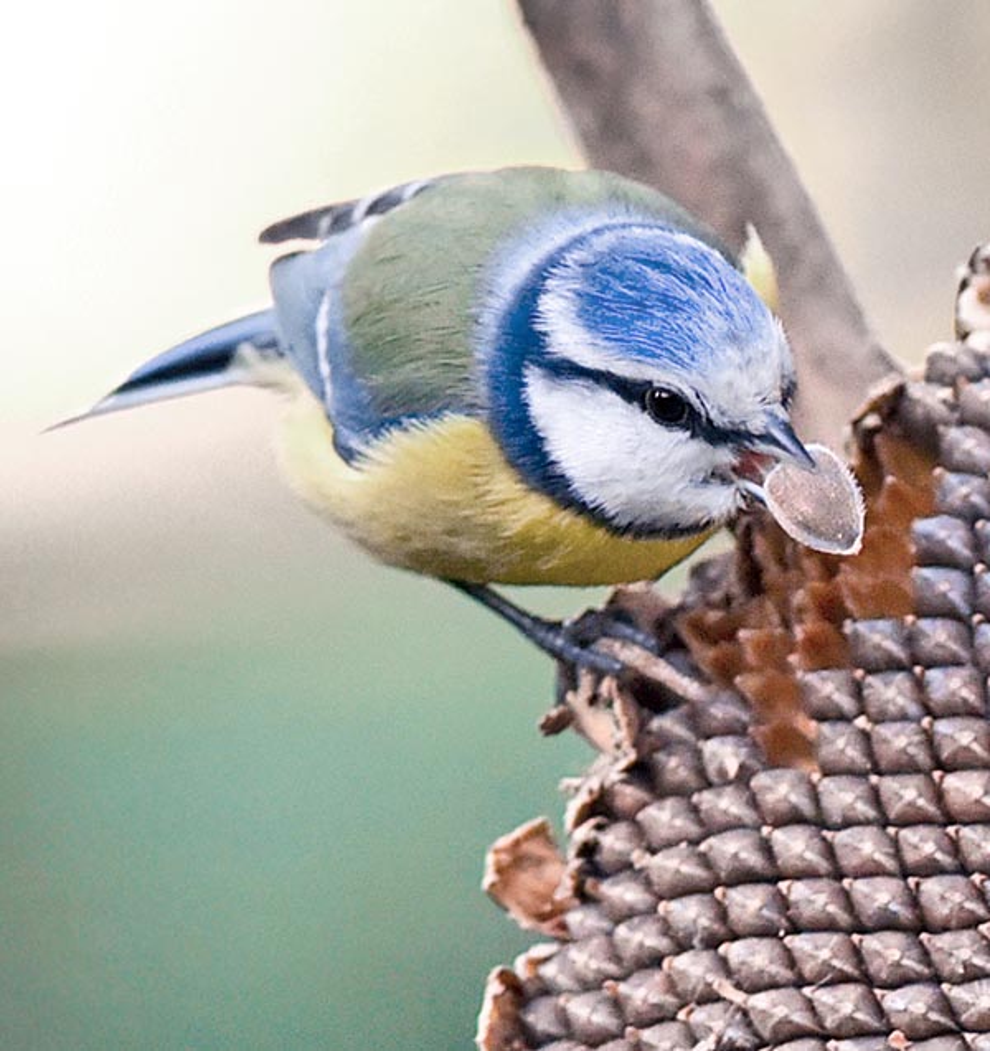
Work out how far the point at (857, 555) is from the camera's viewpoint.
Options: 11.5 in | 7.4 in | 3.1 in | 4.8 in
7.4 in
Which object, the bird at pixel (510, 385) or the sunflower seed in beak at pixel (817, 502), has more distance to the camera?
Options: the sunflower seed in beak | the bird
the bird
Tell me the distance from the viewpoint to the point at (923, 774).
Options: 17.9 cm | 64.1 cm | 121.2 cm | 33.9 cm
17.9 cm
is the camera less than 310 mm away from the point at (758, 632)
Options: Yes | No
Yes
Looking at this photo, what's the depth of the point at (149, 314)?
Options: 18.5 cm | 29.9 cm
29.9 cm
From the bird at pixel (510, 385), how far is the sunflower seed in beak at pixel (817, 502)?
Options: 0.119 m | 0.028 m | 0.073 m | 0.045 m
0.045 m
